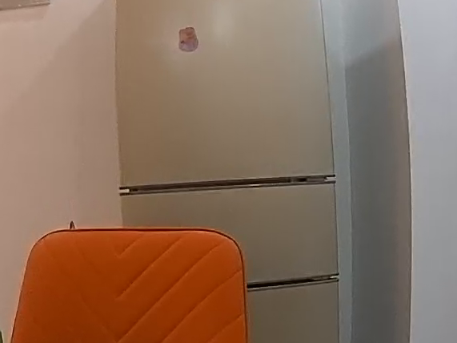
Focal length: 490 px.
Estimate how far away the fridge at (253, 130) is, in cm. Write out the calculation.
Actual span ≈ 51.8 cm
Edge pixels: (118, 136), (332, 127)
Span in the image = √((332 - 118)² + (136 - 127)²) = 214 px
Depth = focal length × actual span / span in the image = 490 × 51.8 / 214 = 118.6 cm
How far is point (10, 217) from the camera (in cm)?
155.5
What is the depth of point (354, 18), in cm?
157.3
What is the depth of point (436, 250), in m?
1.34
